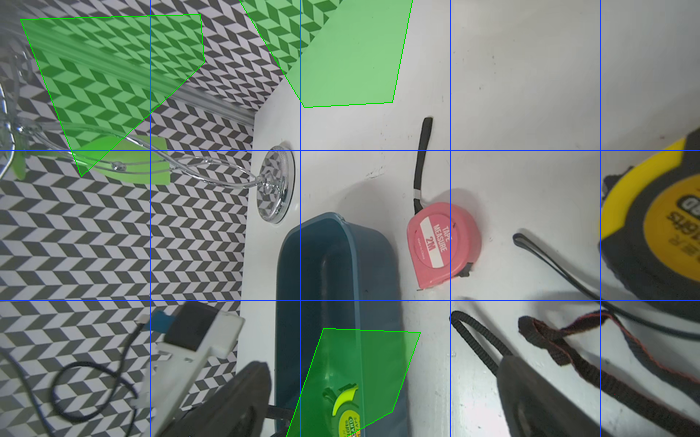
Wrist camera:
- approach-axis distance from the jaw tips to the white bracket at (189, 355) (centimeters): 6
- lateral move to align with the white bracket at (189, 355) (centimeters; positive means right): -13
